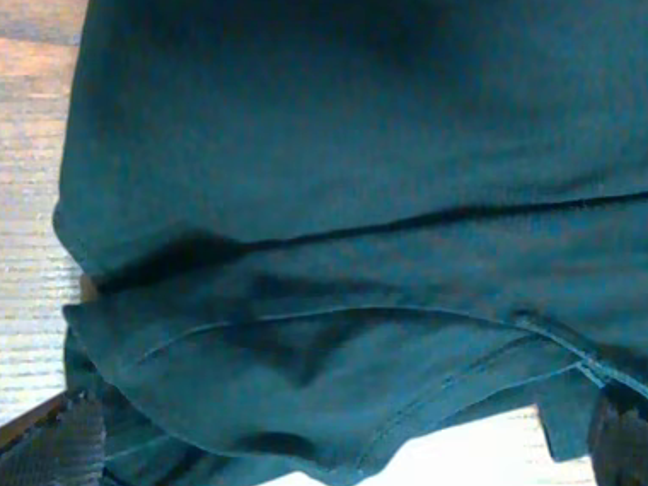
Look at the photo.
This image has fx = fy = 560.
(1) is the dark garment at 471,176 left of the jaws
Format: JSON
Solution: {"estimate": false}
(2) What's the distance to the dark garment at 471,176 from the camera position? (in centimetres) Format: JSON
Solution: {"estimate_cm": 19.3}
